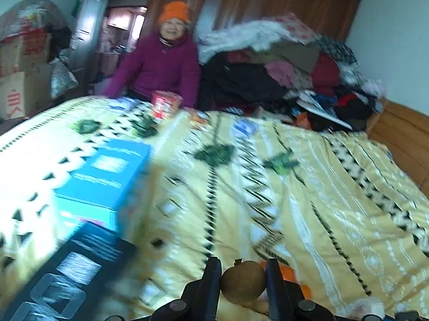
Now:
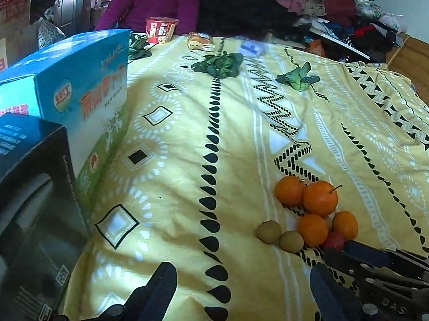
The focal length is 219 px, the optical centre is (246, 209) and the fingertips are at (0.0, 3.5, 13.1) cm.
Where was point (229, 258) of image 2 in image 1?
[221, 315]
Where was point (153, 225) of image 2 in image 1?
[173, 294]
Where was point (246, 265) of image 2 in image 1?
[232, 320]
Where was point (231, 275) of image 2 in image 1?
out of view
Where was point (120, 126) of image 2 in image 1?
[143, 217]
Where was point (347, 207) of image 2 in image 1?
[305, 282]
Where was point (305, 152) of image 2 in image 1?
[277, 241]
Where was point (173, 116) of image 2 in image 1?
[180, 210]
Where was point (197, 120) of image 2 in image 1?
[198, 215]
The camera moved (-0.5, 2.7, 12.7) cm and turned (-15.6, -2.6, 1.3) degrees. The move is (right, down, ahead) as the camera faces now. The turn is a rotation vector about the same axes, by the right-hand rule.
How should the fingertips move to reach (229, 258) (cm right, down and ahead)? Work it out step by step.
Match in image 1: (221, 315)
Lens distortion: too large to triangulate
Depth by eye ≈ 19.3 cm
Right of the camera = (x − centre x) × depth / focal length = (229 − 246) × 19.3 / 219 = -1.5 cm
Down from the camera = (y − centre y) × depth / focal length = (258 − 209) × 19.3 / 219 = 4.3 cm
Offset = (right, down, depth) − fingertips = (-1.5, 4.3, 19.3) − (0.0, 3.5, 13.1) = (-1.5, 0.8, 6.2) cm
Would closing now pinch that exact spot? no
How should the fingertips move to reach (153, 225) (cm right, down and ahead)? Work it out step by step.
Match in image 1: (173, 294)
Lens distortion: too large to triangulate
Depth by eye ≈ 17.8 cm
Right of the camera ≈ -8.1 cm
Down from the camera ≈ 1.4 cm
Offset = (right, down, depth) − fingertips = (-8.1, 1.4, 17.8) − (0.0, 3.5, 13.1) = (-8.1, -2.1, 4.7) cm
Would closing now pinch that exact spot? no
